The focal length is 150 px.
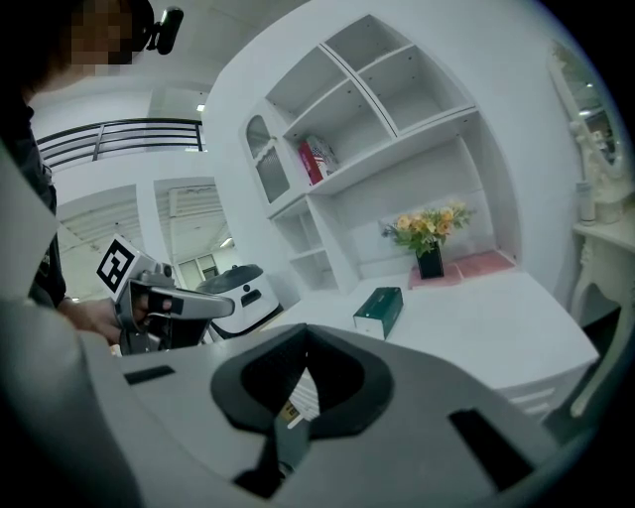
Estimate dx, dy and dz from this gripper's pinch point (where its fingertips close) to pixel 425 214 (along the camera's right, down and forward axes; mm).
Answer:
(332, -164, 259)

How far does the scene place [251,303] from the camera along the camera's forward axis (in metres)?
0.999

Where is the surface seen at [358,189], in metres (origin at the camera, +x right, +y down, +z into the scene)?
(0.243, -0.334, 0.726)

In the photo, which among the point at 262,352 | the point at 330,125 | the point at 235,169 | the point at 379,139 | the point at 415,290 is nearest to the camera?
the point at 262,352

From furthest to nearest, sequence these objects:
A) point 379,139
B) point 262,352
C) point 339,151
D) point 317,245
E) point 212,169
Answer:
point 212,169 > point 317,245 > point 339,151 > point 379,139 > point 262,352

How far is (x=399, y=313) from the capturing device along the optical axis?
15.83 inches

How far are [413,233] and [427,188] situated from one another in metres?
0.307

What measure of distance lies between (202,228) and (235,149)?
3.330m

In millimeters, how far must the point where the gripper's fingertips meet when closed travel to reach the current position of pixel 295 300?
1238

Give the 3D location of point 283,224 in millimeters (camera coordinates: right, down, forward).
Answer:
(-165, -166, 855)

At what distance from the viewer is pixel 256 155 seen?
73.1cm

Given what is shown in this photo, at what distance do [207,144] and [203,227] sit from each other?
8.652 feet

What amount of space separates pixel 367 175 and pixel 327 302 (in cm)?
63.6

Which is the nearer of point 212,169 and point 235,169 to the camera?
point 235,169

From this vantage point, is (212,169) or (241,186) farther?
(212,169)

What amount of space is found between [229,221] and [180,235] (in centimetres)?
294.5

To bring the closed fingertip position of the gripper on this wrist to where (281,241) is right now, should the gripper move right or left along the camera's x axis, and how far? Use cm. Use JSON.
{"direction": "left", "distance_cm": 16.3}

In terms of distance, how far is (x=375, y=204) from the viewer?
0.699 m

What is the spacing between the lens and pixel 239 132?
75.3cm

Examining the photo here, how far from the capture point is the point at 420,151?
479mm

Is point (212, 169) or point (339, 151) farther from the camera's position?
point (212, 169)

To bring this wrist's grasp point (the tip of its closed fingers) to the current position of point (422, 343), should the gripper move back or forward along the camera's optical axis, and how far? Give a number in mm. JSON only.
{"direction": "forward", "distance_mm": 163}

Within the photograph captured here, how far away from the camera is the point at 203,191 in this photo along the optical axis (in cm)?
219.5

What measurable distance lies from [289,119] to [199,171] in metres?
1.582

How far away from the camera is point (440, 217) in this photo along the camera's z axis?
1.091 feet

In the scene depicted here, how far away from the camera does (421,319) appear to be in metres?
0.339

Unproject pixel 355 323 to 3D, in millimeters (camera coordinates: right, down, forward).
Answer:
(123, 198, 389)
